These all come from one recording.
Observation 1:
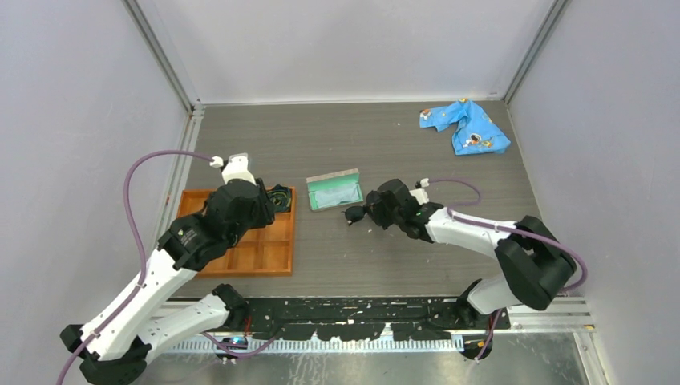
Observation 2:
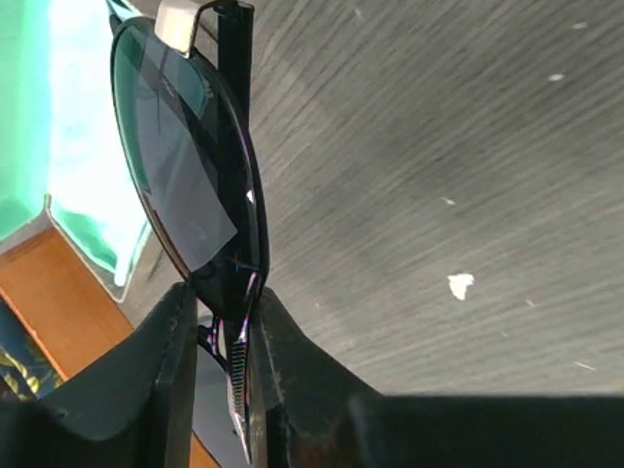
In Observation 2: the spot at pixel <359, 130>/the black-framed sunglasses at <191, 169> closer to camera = The black-framed sunglasses at <191, 169>
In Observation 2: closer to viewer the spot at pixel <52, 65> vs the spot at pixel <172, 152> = The spot at pixel <172, 152>
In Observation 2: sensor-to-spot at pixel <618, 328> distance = 164 mm
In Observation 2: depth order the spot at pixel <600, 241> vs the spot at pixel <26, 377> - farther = The spot at pixel <26, 377>
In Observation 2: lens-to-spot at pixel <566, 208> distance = 156 mm
